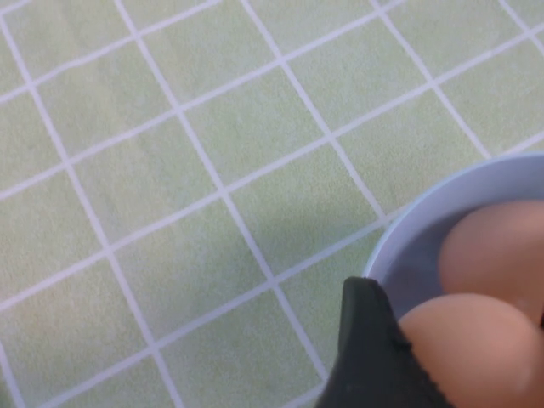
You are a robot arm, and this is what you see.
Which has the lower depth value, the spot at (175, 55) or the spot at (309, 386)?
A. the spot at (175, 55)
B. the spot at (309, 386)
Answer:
B. the spot at (309, 386)
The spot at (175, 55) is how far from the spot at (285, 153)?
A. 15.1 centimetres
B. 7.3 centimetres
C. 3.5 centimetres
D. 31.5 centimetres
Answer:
B. 7.3 centimetres
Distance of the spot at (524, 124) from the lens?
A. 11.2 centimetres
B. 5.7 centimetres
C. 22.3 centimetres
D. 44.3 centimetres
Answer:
C. 22.3 centimetres
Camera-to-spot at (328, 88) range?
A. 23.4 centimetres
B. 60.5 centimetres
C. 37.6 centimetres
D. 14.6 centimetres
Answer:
A. 23.4 centimetres
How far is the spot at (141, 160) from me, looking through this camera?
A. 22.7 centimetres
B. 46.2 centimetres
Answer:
A. 22.7 centimetres
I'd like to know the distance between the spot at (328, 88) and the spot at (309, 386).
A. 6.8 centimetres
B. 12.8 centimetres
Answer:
B. 12.8 centimetres
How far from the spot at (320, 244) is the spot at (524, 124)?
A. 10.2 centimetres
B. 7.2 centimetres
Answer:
A. 10.2 centimetres
